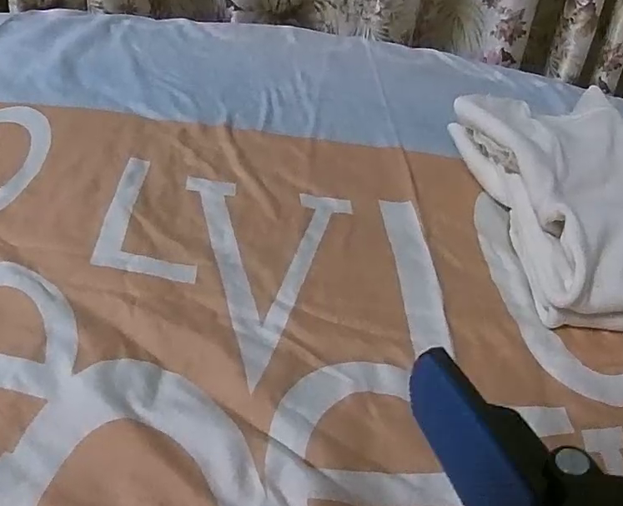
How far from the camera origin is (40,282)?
26.0 cm

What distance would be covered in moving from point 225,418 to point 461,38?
0.782 meters

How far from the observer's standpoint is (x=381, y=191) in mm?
379

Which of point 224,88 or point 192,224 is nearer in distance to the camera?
point 192,224

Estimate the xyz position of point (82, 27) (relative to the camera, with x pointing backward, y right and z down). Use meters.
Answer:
(-0.508, -0.258, -0.262)

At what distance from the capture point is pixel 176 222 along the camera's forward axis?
0.317 m

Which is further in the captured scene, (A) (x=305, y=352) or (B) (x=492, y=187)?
(B) (x=492, y=187)

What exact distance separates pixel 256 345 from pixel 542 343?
0.178 meters

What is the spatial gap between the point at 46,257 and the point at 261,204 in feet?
0.477

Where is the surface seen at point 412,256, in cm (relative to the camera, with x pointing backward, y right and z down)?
(-33.3, 6.7, 0.3)

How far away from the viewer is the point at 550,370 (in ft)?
0.926

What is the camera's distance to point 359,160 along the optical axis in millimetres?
403

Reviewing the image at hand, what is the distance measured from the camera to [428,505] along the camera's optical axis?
214mm

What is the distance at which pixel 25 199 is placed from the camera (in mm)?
305

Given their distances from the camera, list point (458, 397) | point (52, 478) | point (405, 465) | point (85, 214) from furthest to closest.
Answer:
1. point (85, 214)
2. point (405, 465)
3. point (52, 478)
4. point (458, 397)

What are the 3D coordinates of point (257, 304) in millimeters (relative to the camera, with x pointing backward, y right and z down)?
(-283, -30, 29)

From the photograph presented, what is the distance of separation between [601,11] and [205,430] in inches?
33.94

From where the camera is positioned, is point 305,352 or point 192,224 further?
point 192,224

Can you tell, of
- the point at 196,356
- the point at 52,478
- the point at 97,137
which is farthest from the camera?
the point at 97,137

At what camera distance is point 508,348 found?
0.291 m

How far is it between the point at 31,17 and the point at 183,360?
512mm

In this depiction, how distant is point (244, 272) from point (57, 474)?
15.6 centimetres

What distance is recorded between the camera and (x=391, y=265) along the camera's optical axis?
1.064 feet
